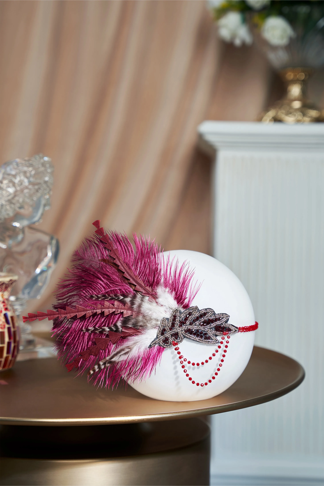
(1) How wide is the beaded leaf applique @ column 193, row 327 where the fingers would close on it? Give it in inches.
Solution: 1.7 inches.
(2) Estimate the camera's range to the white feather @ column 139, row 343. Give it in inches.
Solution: 35.8 inches.
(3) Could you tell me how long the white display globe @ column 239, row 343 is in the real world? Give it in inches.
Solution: 7.0 inches.
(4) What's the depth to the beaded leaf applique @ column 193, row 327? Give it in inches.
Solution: 35.9 inches.
